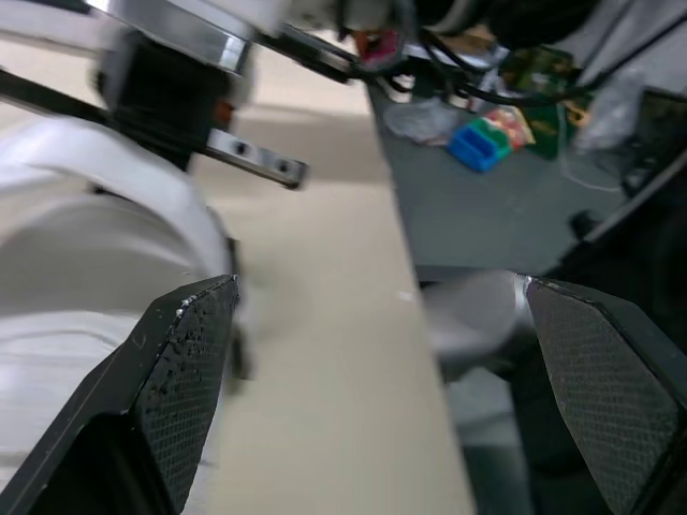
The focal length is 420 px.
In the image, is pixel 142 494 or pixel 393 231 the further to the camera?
pixel 393 231

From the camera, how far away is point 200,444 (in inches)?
3.05

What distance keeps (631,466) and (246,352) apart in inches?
6.35

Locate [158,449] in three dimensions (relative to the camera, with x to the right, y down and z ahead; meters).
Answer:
(-0.028, 0.029, 0.062)

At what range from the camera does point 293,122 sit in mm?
306

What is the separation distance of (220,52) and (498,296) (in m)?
0.329

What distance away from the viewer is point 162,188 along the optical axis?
0.456 ft

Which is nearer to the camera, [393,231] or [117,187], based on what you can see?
[117,187]

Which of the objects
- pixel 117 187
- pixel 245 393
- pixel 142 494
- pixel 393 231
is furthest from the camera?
pixel 393 231

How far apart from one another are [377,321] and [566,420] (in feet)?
0.472

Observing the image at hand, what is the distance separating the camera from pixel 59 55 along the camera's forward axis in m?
0.292

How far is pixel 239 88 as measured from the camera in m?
0.171

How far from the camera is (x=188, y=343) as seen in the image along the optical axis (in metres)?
0.073

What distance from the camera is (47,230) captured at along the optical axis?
0.140 metres

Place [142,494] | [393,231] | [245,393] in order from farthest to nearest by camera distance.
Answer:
[393,231] > [245,393] > [142,494]

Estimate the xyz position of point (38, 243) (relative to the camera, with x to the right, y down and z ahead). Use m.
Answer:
(-0.103, -0.004, 0.140)

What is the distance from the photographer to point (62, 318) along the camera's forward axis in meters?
0.156

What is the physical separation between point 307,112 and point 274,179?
15.8 cm

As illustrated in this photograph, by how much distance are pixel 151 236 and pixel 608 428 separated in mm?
143

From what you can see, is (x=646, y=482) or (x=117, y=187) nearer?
(x=646, y=482)

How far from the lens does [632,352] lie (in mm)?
65

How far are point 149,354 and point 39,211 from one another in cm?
10.7

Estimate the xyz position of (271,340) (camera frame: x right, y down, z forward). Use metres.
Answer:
(-0.036, 0.041, 0.204)
